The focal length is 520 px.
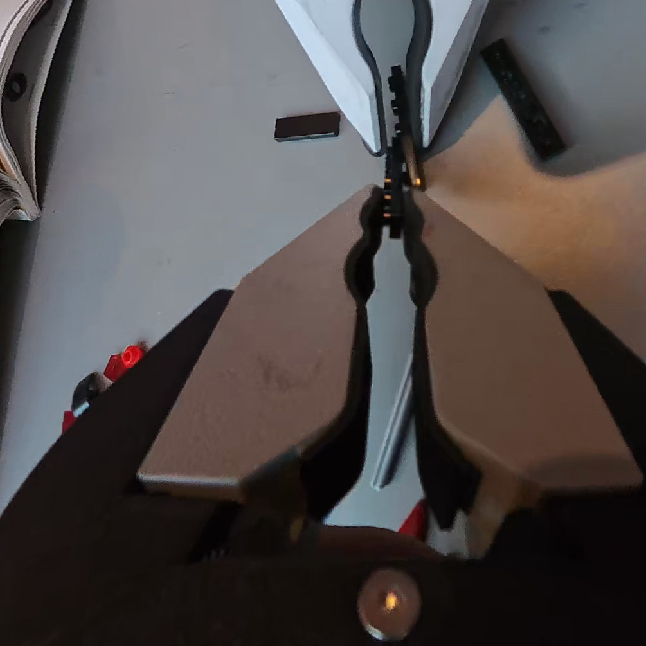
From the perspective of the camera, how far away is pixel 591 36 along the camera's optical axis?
0.129 m

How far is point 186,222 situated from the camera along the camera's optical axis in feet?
0.650

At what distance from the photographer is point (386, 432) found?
152mm

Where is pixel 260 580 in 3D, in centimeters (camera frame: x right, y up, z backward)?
(-0.5, -2.4, -5.8)

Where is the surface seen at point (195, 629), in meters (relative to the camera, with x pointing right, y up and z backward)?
(-0.011, -0.027, -0.055)

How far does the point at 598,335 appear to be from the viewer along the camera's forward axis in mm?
81

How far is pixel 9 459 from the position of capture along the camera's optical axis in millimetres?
233

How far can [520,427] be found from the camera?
2.80 inches

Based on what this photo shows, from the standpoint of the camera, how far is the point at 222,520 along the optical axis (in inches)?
2.67

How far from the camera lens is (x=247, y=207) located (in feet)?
0.607

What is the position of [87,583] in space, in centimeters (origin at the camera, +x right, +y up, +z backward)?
(-2.3, -2.6, -6.4)

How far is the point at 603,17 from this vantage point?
0.127m
